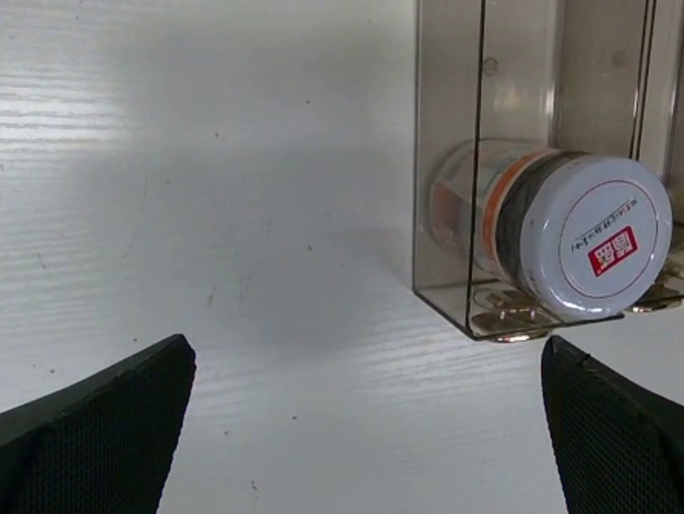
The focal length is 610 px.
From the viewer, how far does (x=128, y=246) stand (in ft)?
0.858

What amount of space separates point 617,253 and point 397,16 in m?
0.142

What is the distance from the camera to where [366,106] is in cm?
27.7

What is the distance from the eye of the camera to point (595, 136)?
31.6 cm

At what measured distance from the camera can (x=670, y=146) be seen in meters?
0.332

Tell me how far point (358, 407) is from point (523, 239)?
0.140 m

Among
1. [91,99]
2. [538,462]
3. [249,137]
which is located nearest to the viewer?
[91,99]

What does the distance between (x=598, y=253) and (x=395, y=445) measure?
163 mm

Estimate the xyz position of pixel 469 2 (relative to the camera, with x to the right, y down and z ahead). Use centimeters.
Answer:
(6.0, -11.8, 28.0)

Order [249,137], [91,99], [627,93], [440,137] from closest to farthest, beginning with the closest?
[91,99]
[249,137]
[440,137]
[627,93]

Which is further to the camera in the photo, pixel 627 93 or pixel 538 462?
pixel 538 462

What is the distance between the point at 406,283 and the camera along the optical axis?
30.3 cm

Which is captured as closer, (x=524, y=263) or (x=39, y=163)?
(x=524, y=263)

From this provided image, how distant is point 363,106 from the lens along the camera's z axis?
277 mm

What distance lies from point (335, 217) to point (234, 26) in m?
0.092

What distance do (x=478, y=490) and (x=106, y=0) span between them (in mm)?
310

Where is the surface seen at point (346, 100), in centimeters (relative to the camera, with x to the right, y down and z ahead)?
(0.2, -7.0, 27.4)

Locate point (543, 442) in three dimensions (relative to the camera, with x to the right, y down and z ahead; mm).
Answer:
(122, 112, 354)

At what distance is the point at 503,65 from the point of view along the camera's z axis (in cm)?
29.1

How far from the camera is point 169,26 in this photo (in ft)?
0.811

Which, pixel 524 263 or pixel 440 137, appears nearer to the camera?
pixel 524 263

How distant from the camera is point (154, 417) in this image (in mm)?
126

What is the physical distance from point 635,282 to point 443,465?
166 millimetres
